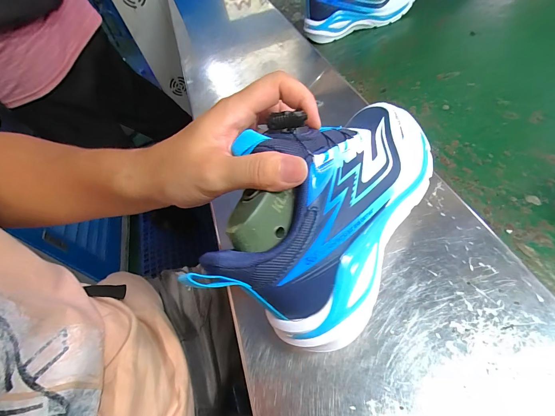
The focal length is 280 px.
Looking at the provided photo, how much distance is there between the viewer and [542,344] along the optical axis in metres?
0.193

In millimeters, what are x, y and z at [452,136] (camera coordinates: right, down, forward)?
(218, -89, 354)

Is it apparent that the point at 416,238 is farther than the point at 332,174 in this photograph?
Yes

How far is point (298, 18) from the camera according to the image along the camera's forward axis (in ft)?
2.228

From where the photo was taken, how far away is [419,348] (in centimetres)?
20.6

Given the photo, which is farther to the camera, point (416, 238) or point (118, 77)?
point (118, 77)

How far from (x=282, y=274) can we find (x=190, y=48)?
4.292 feet

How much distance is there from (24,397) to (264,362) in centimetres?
16.2

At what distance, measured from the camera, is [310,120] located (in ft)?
0.645

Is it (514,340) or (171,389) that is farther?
(171,389)

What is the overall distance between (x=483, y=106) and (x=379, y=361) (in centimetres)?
35.6

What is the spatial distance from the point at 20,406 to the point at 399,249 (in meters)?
0.299

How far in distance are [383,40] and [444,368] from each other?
0.609 metres

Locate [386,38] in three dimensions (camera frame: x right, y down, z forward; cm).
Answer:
(22.3, -34.7, 58.2)

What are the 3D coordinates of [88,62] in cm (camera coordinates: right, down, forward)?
(-45.0, -34.6, 67.5)

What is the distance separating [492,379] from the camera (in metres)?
0.188

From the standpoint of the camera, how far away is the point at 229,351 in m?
0.438

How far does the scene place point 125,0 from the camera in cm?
102.9

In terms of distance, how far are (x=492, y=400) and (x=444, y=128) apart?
300 millimetres

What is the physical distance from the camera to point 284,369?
0.707 ft

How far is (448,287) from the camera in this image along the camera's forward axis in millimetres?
227

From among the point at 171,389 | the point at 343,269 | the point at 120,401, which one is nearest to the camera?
the point at 343,269

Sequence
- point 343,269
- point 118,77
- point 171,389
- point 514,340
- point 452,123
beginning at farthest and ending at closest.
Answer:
point 118,77
point 452,123
point 171,389
point 514,340
point 343,269
